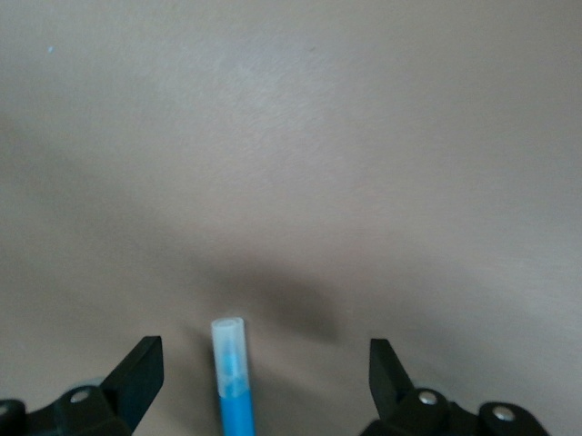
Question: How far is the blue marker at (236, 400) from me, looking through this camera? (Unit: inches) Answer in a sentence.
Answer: From the viewpoint of this photo, the blue marker at (236, 400) is 6.6 inches away.

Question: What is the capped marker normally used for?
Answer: A marker is normally used for writing or drawing.

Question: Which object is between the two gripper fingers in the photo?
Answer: A blue marker with a translucent cap is between the gripper fingers.

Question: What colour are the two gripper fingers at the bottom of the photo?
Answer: The gripper fingers are black.

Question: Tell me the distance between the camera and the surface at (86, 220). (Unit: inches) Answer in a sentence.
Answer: Judging by eye, the surface at (86, 220) is 7.0 inches from the camera.

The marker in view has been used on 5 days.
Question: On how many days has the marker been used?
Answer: 5 days

